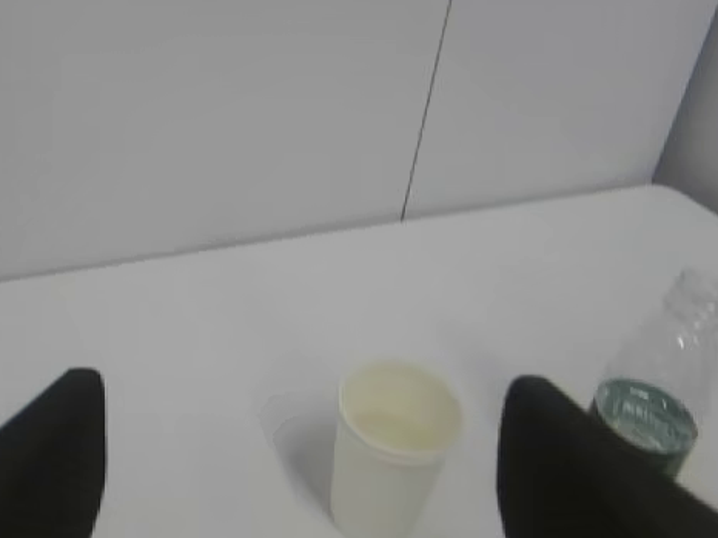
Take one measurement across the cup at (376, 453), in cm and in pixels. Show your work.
True size ≈ 6.0 cm
Edge pixels: (334, 450), (442, 459)
Size in pixels = √((442 − 334)² + (459 − 450)²) = 108 px
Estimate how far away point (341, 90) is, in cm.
66.7
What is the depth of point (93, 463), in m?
0.111
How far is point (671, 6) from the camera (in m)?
0.805
